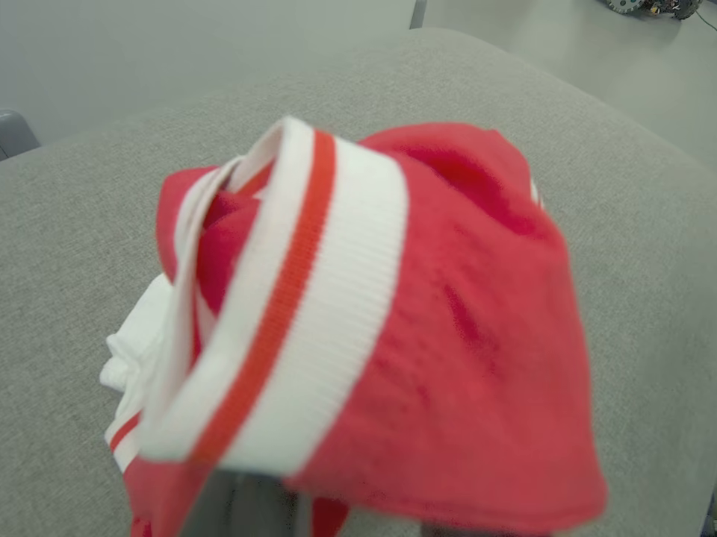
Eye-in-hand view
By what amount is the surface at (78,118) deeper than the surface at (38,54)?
~8.8 centimetres
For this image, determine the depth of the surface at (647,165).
~37.4 centimetres
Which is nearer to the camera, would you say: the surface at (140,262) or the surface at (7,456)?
the surface at (7,456)
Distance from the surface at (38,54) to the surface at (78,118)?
~10.2 centimetres
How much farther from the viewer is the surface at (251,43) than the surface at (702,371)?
~40.4 centimetres
